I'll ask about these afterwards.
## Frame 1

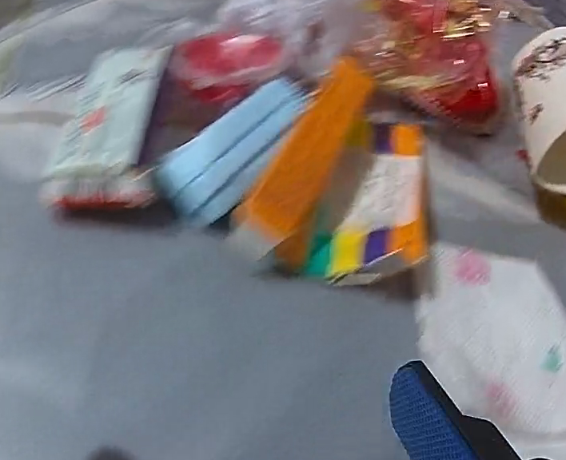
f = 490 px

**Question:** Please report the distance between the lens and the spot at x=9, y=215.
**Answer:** That's 18.0 centimeters.

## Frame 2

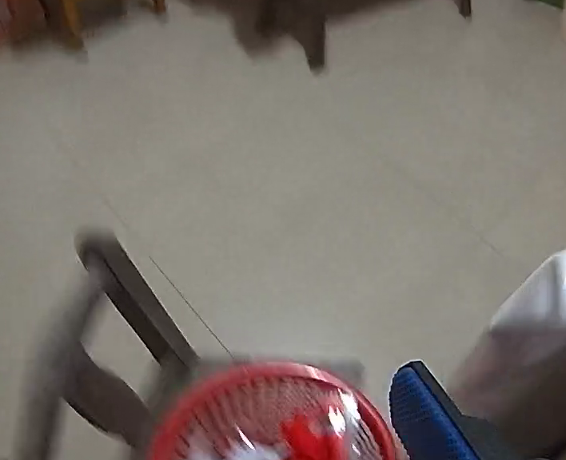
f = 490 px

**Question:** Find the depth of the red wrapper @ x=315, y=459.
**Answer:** Roughly 38.8 centimeters from the viewpoint.

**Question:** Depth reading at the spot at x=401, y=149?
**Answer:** Close to 124.5 centimeters.

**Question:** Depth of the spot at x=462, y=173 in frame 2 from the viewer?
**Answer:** 120.2 centimeters or so.

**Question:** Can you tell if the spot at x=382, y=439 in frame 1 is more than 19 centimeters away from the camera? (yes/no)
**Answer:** No

